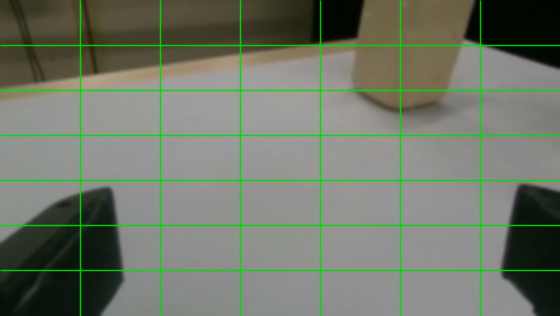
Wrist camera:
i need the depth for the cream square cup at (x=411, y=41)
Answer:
38.3 cm
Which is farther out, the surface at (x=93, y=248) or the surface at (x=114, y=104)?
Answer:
the surface at (x=114, y=104)
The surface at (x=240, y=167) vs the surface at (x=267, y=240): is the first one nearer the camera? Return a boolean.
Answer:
false
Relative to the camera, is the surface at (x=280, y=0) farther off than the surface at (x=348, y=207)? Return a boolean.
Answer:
true
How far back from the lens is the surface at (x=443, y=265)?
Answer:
24.0 cm
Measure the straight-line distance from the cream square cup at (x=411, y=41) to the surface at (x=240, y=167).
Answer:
19.9 cm
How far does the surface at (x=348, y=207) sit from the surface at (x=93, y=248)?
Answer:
21.8 cm
